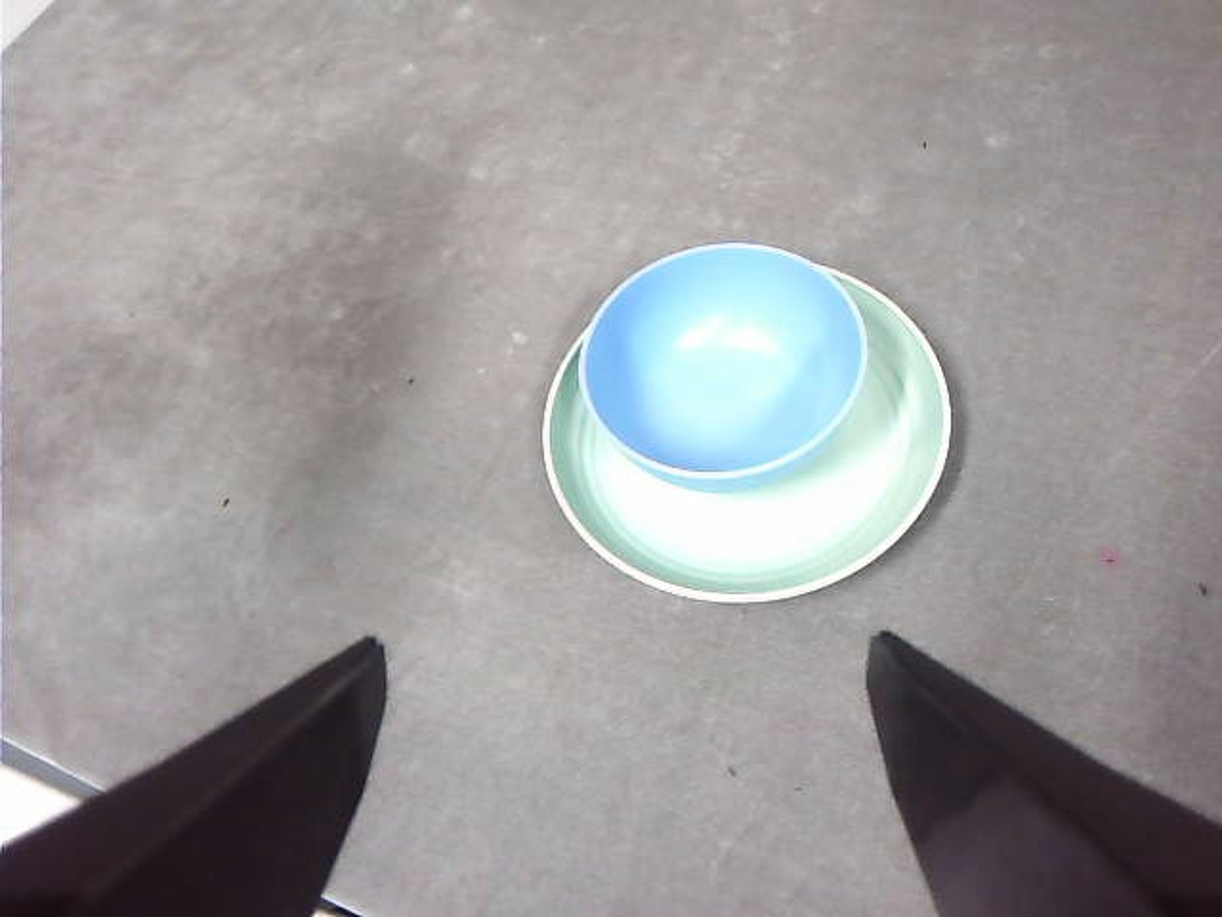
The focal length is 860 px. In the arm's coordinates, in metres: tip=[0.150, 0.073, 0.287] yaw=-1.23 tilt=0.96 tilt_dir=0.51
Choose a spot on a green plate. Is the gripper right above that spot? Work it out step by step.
Green plate: pixel (791, 535)
Spot straight below the gripper: (780, 890)
Error right in the image ≈ 0.020 m
Error up in the image ≈ 0.152 m
Image right, in the arm's axes = (cos(yaw), sin(yaw)) = (cos(-1.23), sin(-1.23)) = (0.334, -0.942)
Image up, in the arm's axes = (-sin(yaw), cos(yaw)) = (0.942, 0.334)
Move = error right * image right + error up * image up = 0.020 * (0.334, -0.942) + 0.152 * (0.942, 0.334) = (0.150, 0.032) m
Target = tip + move = (0.150, 0.073) + (0.150, 0.032) = (0.300, 0.105) m
Distance to move = sqrt(0.150^2 + 0.032^2) = 0.153 m
Lined up (within 0.02 m)? 0.153 >= 0.02, so no
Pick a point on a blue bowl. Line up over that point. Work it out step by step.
Blue bowl: pixel (722, 358)
Spot straight below the gripper: (780, 890)
Error right in the image ≈ -0.006 m
Error up in the image ≈ 0.263 m
Image right, in the arm's axes = (cos(yaw), sin(yaw)) = (cos(-1.23), sin(-1.23)) = (0.334, -0.942)
Image up, in the arm's axes = (-sin(yaw), cos(yaw)) = (0.942, 0.334)
Move = error right * image right + error up * image up = -0.006 * (0.334, -0.942) + 0.263 * (0.942, 0.334) = (0.246, 0.093) m
Target = tip + move = (0.150, 0.073) + (0.246, 0.093) = (0.396, 0.166) m
Distance to move = sqrt(0.246^2 + 0.093^2) = 0.263 m
Lined up before moving (within 0.02 m)? 0.263 >= 0.02, so no
